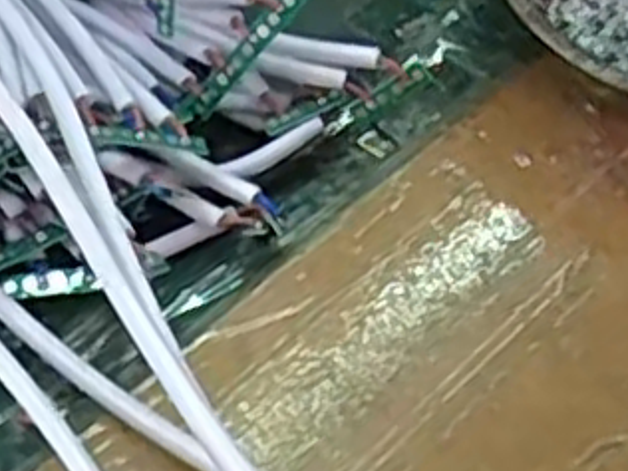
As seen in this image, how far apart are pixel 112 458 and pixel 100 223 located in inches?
2.55

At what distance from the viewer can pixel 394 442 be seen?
31.9 centimetres

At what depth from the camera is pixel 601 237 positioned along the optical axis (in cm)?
36.1

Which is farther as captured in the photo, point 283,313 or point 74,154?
point 283,313

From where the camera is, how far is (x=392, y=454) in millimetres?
317

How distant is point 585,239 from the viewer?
0.36m

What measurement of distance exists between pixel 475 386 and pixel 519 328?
23 mm

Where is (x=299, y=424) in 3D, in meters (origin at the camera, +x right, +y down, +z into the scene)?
(-0.004, 0.049, 0.320)

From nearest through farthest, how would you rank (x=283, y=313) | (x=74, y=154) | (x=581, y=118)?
(x=74, y=154)
(x=283, y=313)
(x=581, y=118)

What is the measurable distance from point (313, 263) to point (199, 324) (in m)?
0.04

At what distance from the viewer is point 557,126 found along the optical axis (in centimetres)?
38.7

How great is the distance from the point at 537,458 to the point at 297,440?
2.45 inches

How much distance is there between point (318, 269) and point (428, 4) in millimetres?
122

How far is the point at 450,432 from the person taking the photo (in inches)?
12.66

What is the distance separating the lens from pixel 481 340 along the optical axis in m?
0.34

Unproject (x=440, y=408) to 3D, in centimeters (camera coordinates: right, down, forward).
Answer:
(3.3, 4.6, 32.5)

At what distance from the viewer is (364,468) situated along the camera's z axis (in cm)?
31.5

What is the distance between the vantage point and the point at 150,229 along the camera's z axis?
363 millimetres

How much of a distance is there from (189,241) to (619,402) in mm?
127

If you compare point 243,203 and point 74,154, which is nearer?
point 74,154

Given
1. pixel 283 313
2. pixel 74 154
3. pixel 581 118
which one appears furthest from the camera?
pixel 581 118

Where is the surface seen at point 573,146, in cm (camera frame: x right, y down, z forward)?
(8.1, -2.8, 38.2)
